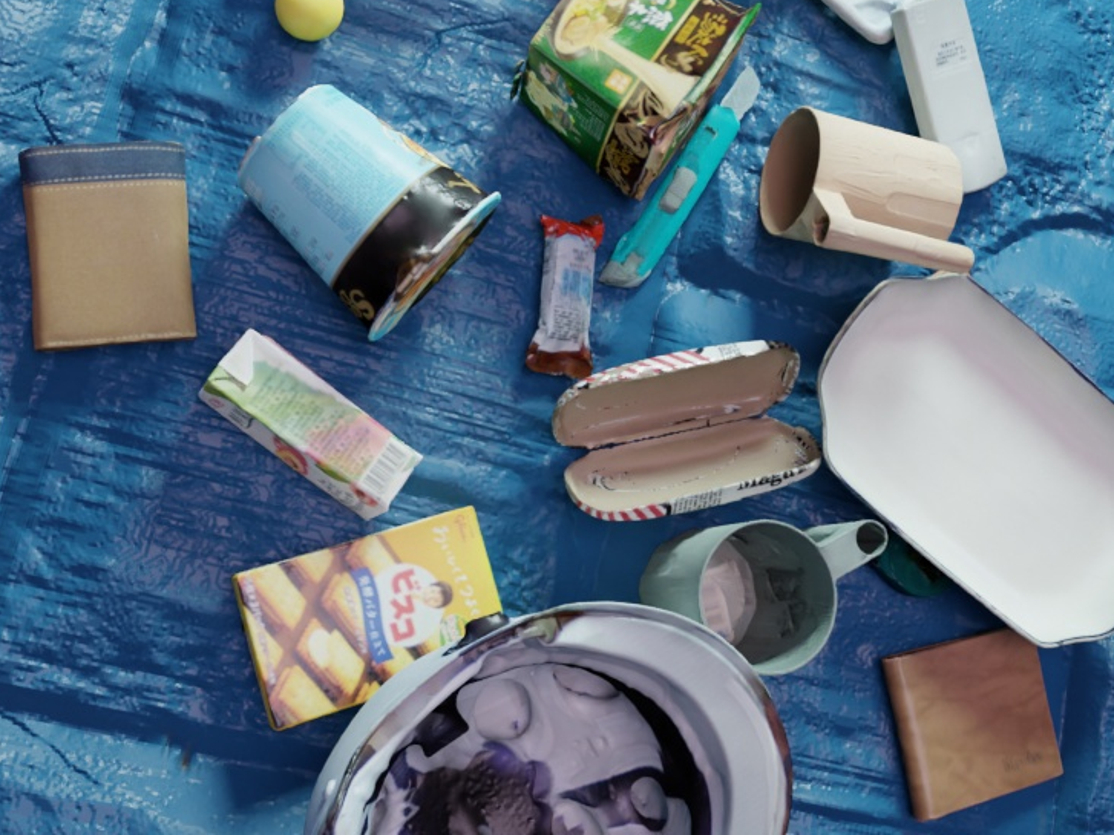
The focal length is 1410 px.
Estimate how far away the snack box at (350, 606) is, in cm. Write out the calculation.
Opposite edges: (251, 653), (495, 582)
Actual size ≈ 14.3 cm
Size in pixels = √((495 − 251)² + (653 − 582)²) = 254 px
Distance = focal length × actual size / size in pixels = 1410 × 14.3 / 254 = 79.4 cm
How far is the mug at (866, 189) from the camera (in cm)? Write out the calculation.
Opposite edges: (758, 202), (974, 255)
Actual size ≈ 14.0 cm
Size in pixels = √((974 − 758)² + (255 − 202)²) = 222 px
Distance = focal length × actual size / size in pixels = 1410 × 14.0 / 222 = 88.9 cm
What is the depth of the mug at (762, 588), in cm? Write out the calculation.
Opposite edges: (651, 557), (877, 557)
Actual size ≈ 13.2 cm
Size in pixels = 877 − 651 = 226 px
Distance = focal length × actual size / size in pixels = 1410 × 13.2 / 226 = 82.4 cm
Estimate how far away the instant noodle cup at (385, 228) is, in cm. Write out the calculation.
Opposite edges: (281, 113), (443, 276)
Actual size ≈ 13.1 cm
Size in pixels = √((443 − 281)² + (276 − 113)²) = 230 px
Distance = focal length × actual size / size in pixels = 1410 × 13.1 / 230 = 80.3 cm
